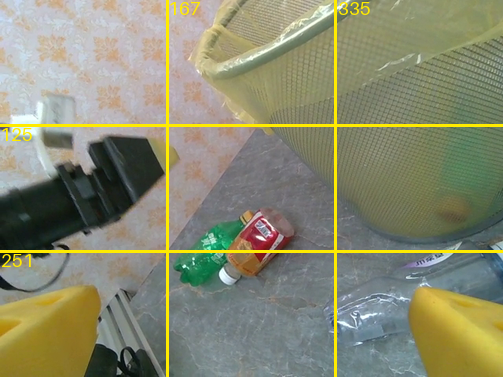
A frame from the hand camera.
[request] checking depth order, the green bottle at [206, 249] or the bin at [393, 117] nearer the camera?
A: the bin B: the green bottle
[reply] A: the bin
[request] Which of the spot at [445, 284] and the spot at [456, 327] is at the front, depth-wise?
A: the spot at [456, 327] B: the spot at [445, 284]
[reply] A: the spot at [456, 327]
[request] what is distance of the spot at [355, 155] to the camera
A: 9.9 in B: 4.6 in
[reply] A: 9.9 in
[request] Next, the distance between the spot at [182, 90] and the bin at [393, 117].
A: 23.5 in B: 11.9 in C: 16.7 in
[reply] A: 23.5 in
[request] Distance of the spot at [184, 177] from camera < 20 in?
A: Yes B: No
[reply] B: No
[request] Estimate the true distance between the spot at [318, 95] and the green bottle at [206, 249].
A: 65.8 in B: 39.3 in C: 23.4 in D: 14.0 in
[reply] D: 14.0 in
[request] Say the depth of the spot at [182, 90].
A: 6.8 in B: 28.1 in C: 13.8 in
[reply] B: 28.1 in
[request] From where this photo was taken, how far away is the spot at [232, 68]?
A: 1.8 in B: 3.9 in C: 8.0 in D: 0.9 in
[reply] C: 8.0 in
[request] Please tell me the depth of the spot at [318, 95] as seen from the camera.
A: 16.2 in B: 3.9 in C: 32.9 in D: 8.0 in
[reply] D: 8.0 in
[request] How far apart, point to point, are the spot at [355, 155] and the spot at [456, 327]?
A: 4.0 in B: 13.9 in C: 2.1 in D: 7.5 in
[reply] D: 7.5 in
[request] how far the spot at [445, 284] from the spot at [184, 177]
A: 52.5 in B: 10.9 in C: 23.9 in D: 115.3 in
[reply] C: 23.9 in
